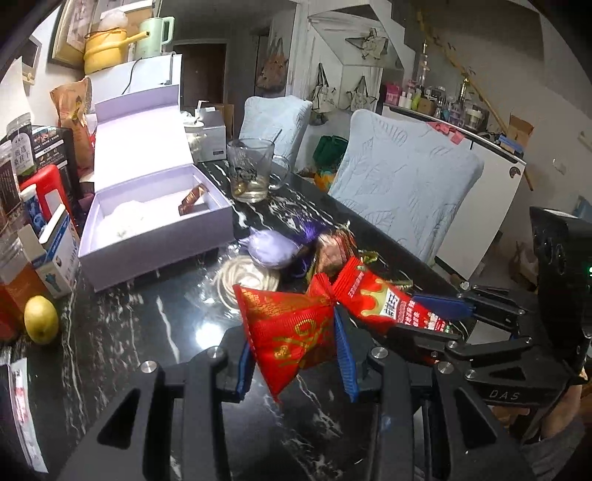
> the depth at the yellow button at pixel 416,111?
not in the image
> Does the photo show a purple sachet?
yes
> the depth at the small brown packet at pixel 192,198?
about 14.1 inches
> Quick one: depth of point 126,351?
about 6.5 inches
> At which pixel can you see a brown-red pouch, and how far away, in inches?
333,252, 10.2 inches
> Depth of the black marble table at pixel 147,333 from the viewer?
about 7.4 inches
